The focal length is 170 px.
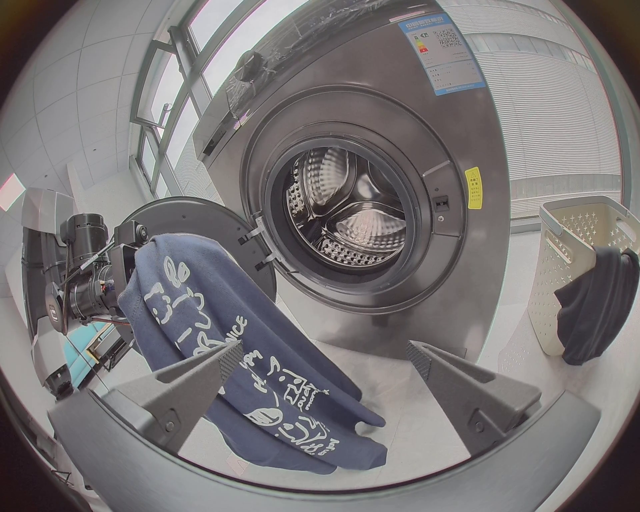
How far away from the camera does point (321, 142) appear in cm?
23.7

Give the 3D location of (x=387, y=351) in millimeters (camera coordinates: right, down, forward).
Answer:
(200, 288, 462)

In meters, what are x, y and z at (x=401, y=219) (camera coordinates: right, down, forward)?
(0.263, -0.116, 0.524)

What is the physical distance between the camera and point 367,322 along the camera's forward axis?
424mm

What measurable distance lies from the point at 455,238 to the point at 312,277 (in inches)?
12.60

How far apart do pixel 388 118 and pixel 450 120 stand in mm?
78

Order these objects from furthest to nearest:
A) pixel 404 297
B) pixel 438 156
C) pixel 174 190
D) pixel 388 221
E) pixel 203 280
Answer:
pixel 174 190
pixel 388 221
pixel 404 297
pixel 438 156
pixel 203 280

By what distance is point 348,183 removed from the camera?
54.0 cm

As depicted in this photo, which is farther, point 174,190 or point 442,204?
point 174,190

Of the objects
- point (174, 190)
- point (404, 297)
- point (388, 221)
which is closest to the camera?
point (404, 297)

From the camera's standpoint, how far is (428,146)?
17.5 centimetres

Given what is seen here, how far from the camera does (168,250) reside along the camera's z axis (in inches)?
4.95

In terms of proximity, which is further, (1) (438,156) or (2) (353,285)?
(2) (353,285)

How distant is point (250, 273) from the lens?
0.41 m

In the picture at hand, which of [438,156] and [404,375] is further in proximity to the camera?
[404,375]

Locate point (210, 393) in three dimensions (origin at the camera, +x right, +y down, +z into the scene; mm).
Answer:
(-53, 67, 61)

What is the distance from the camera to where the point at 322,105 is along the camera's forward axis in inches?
8.05

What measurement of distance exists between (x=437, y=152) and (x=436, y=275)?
0.639ft

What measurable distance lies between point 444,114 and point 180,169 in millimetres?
2861

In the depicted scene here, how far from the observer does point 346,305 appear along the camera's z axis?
43.0cm

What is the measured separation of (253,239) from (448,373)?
0.42 m

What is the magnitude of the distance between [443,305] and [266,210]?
16.58 inches

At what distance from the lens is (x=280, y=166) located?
296 millimetres
